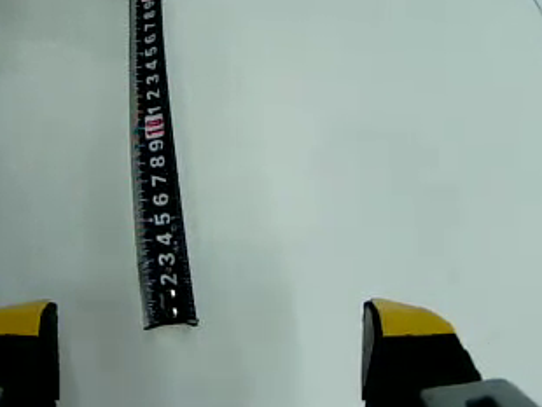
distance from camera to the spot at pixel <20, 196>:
6.9in
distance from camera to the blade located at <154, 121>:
7.3in
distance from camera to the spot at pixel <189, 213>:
7.5in
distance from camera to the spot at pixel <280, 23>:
8.8in
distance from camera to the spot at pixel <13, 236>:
6.7in
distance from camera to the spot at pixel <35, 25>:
7.7in
